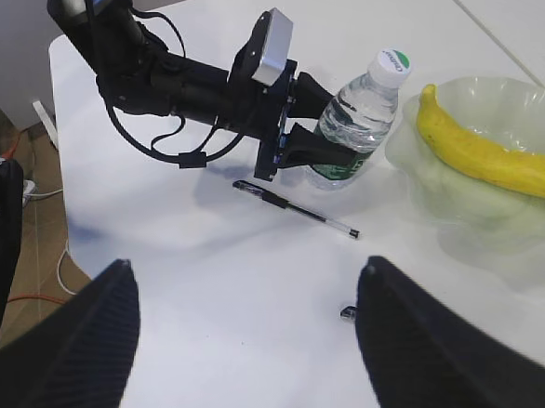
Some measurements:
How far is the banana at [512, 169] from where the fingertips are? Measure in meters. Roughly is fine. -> 0.45
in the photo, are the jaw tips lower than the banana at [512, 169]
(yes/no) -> yes
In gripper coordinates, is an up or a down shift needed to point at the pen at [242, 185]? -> down
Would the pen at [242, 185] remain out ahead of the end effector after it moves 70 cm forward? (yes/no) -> no
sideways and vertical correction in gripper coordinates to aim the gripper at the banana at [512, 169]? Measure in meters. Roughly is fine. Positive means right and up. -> [0.28, -0.12]
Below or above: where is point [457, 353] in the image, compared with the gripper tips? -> below
